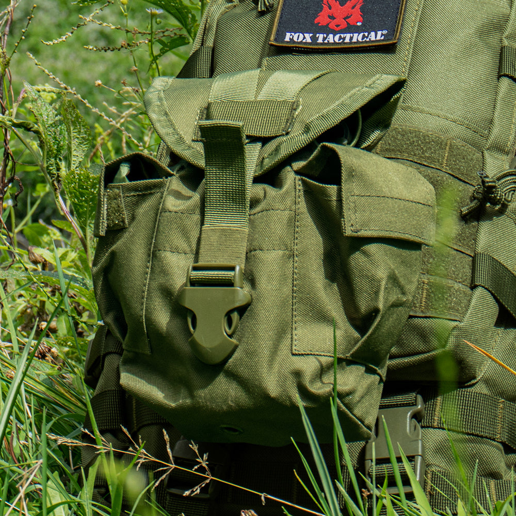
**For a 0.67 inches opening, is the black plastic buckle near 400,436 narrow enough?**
No.

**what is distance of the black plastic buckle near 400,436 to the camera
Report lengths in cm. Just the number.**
61.2

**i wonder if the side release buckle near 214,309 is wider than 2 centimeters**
Yes.

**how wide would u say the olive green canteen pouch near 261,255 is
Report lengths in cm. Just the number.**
17.9

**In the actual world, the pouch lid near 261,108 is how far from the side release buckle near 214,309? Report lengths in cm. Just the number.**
13.1

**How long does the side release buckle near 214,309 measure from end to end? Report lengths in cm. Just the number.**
5.4

